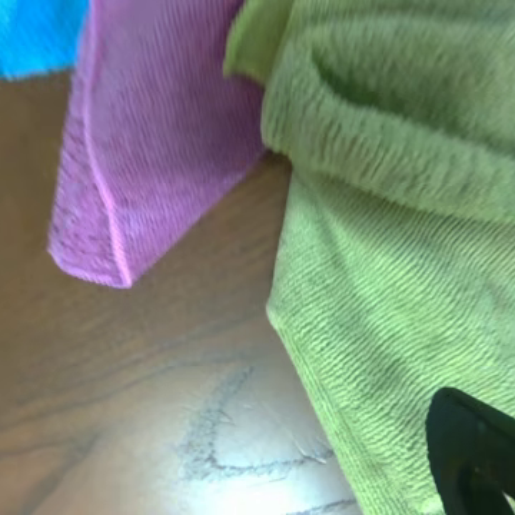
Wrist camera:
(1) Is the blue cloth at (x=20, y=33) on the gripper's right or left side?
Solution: left
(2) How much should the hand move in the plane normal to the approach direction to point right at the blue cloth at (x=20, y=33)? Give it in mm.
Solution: left 84mm; up 76mm
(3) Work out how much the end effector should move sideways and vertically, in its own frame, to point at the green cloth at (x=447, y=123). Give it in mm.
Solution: right 78mm; up 49mm
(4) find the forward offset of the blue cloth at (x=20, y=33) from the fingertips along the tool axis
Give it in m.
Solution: 0.169m
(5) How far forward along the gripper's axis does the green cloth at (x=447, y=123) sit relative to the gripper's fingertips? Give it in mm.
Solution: 77mm
